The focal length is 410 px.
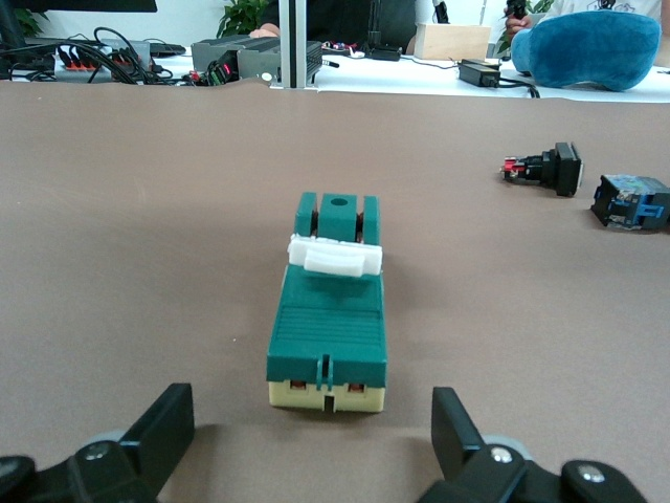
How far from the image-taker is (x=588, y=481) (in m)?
0.093

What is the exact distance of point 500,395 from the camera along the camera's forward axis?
0.166 metres

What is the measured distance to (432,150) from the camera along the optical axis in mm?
435

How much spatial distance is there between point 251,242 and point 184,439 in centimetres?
14.1

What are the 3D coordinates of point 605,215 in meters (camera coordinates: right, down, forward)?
(0.199, -0.030, 0.299)

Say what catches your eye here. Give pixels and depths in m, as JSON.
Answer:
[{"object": "load switch", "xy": [331, 314], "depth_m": 0.161}]

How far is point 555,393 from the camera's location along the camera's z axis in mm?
168

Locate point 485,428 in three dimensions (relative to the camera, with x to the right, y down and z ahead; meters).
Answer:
(0.056, 0.065, 0.153)

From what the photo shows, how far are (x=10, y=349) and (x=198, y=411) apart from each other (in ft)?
0.314

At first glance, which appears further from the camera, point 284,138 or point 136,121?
point 136,121

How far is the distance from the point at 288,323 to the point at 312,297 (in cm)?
1.8

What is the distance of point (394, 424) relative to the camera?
0.153 meters

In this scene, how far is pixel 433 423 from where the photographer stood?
14.7cm

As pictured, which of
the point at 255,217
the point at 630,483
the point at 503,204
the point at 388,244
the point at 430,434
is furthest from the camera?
the point at 503,204

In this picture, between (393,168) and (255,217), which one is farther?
(393,168)

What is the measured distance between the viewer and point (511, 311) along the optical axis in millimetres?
213

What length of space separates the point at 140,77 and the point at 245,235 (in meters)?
0.637

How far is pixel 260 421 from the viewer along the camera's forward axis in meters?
0.152
